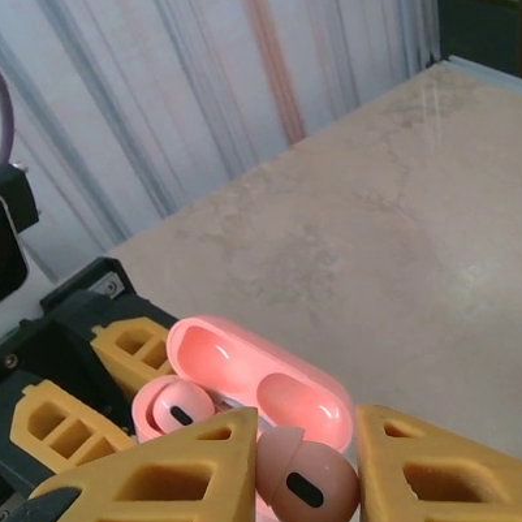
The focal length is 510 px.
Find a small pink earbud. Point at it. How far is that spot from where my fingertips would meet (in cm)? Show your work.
Where the fingertips would meet: at (310, 430), depth: about 9.4 cm
Small pink earbud: at (184, 404), depth: about 13.9 cm
Forward = object depth - fingertip depth = 13.9 - 9.4 = 4.5 cm
Right of the fingertips: about -3.4 cm
Down from the fingertips: about 0.9 cm
Total distance = sqrt(forward^2 + right^2 + down^2) = sqrt(4.5^2 + (-3.4)^2 + 0.9^2) = 5.7 cm
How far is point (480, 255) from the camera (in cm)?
50.1
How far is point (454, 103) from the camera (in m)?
0.698
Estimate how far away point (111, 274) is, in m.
0.214
